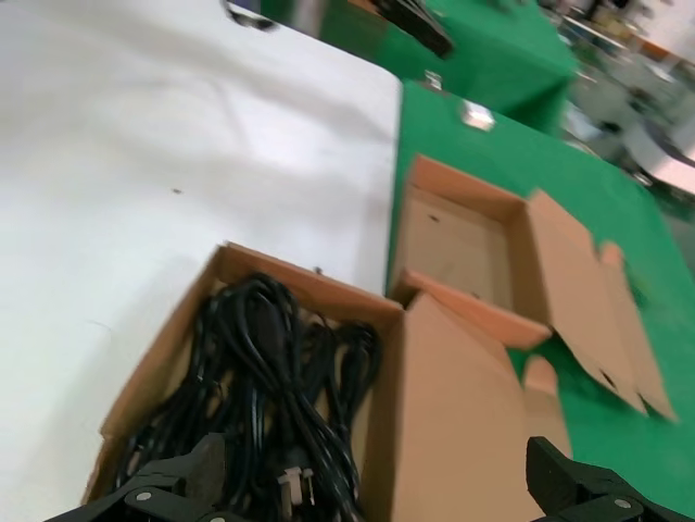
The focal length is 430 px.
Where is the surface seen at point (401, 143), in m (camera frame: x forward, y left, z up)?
(0.715, -0.086, 0.203)

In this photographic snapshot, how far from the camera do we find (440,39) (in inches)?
20.26

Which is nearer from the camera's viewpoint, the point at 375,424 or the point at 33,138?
the point at 375,424

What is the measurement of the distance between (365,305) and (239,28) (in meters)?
0.62

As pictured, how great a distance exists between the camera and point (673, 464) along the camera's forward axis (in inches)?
18.96

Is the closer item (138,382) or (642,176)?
(138,382)

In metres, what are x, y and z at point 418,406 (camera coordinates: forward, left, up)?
(0.361, -0.058, -0.121)

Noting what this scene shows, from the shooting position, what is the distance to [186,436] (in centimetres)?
29.3

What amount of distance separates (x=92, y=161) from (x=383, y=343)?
0.37 metres

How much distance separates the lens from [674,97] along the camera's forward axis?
500.7cm

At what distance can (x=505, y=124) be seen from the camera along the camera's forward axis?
90.4 centimetres

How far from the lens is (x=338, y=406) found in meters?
0.36

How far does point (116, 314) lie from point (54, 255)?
0.08 metres

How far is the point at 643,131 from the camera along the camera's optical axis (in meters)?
2.86

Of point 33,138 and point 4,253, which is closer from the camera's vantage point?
point 4,253

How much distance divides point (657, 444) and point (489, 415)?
24.3 cm

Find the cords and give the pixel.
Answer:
[261, 381]

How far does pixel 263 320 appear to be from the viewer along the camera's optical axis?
0.33 metres
